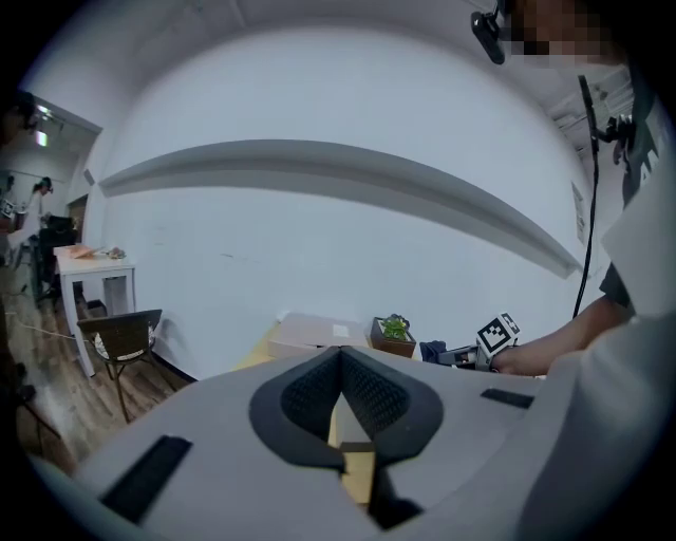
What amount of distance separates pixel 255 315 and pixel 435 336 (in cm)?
90.4

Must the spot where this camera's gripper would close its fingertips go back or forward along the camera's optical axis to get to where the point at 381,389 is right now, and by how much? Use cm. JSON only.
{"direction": "back", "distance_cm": 4.2}

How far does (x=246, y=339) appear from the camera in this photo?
2.347 ft

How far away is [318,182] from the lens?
2.137 ft

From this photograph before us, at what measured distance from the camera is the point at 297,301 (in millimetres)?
698

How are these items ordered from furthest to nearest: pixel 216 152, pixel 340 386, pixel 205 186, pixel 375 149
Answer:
1. pixel 205 186
2. pixel 216 152
3. pixel 375 149
4. pixel 340 386

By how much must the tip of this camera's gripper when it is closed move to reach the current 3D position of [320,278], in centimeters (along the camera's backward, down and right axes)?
(-58.0, -2.1, -9.2)

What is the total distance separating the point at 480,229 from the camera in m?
0.665

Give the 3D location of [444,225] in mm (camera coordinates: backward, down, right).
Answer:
(-667, -216, 495)

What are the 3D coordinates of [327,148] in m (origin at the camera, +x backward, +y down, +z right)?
(-0.521, -0.467, -0.045)

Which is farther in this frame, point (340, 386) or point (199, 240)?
point (199, 240)

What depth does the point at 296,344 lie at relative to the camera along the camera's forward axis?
0.447 meters

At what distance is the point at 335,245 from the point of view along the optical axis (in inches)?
26.67

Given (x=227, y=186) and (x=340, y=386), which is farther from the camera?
(x=227, y=186)

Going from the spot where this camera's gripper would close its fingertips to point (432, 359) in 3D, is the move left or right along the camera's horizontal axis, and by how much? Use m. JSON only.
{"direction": "right", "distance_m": 0.228}

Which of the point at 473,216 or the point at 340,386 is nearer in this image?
the point at 340,386

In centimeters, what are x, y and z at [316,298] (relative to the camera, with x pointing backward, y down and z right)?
(-69.7, 12.2, -10.4)

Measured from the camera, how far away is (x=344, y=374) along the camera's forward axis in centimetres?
9.9

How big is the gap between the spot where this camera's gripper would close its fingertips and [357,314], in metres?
0.614

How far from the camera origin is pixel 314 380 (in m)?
0.078

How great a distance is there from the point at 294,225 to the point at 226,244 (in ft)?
1.169

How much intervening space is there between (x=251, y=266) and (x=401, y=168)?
777mm

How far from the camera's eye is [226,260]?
68.3 cm

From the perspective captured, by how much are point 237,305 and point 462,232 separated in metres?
1.168

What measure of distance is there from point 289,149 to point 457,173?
0.684 m

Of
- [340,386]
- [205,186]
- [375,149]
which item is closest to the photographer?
[340,386]
